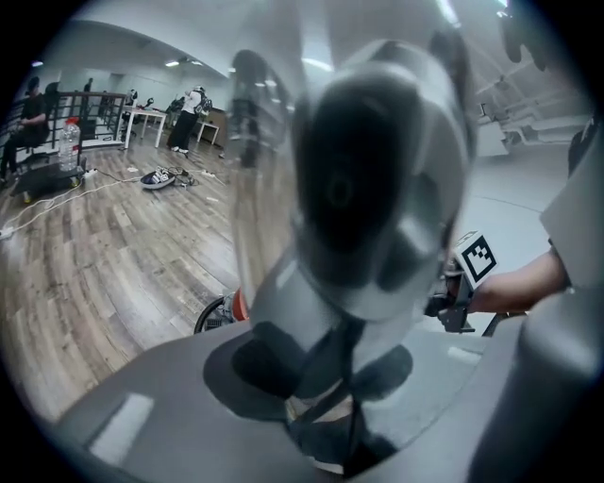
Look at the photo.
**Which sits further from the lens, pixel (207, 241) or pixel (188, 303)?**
That would be pixel (207, 241).

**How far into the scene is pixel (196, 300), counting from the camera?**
Close to 66.6 cm.

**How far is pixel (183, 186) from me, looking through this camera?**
About 141.3 cm.

